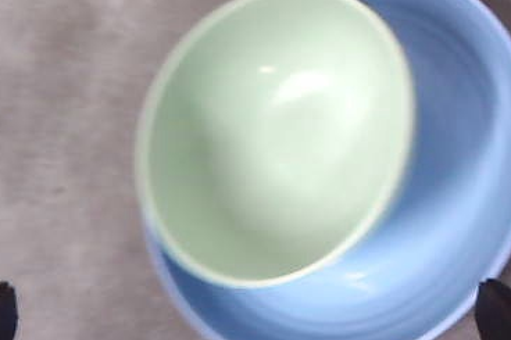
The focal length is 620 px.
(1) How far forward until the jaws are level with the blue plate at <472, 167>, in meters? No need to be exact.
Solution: 0.15 m
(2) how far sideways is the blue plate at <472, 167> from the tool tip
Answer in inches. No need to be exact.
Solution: right by 4 in
